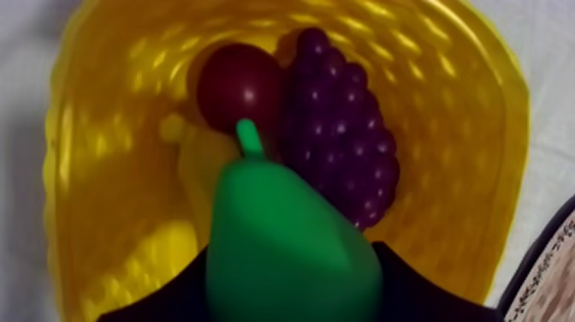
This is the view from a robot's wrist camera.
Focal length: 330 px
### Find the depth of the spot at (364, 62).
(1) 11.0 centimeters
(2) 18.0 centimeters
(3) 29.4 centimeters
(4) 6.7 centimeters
2

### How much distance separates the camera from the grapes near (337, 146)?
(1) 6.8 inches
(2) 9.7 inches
1

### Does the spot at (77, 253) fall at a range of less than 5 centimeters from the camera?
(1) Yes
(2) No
2

